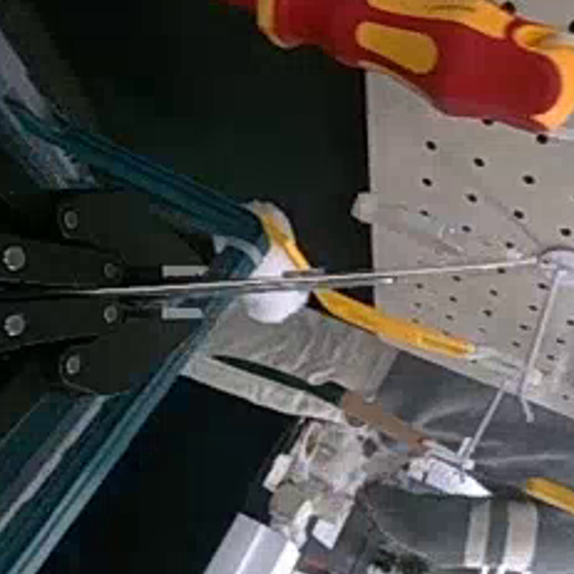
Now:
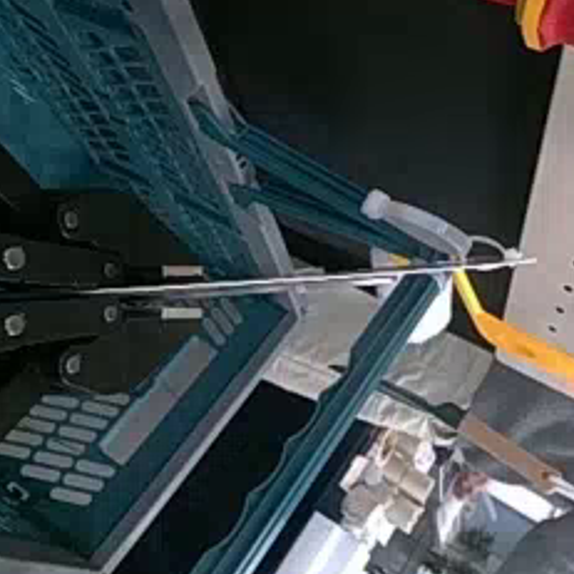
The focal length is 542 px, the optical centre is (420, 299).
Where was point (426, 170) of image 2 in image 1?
[282, 161]
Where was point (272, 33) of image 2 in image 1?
[114, 34]
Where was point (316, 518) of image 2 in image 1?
[241, 520]
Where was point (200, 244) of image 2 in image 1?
hidden
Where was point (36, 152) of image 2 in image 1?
out of view
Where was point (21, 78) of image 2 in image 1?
out of view
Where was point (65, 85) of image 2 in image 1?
out of view
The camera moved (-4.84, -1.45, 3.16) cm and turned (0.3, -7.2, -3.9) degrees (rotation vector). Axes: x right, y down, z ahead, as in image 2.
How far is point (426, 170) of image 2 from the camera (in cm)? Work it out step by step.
In image 1: (282, 161)
Lens distortion: small
Corrected for the turn = (282, 161) rotated by (-0.3, 7.2, 3.9) degrees = (362, 161)
Shift in x = 362 - 426 = -64 px
Pixels from centre = 362 - 420 = -58 px
Depth = (focal length * move right - pixels from centre * move ahead) / shift = (542 * (-4.84) - (-58) * 3.16) / (-64) = (-2623.28 - (-183.28)) / (-64) = -2440 / (-64) = 38.1 cm
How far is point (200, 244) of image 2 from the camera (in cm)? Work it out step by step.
In image 1: hidden, so can't triangulate
Estimated depth ≈ 36.0 cm
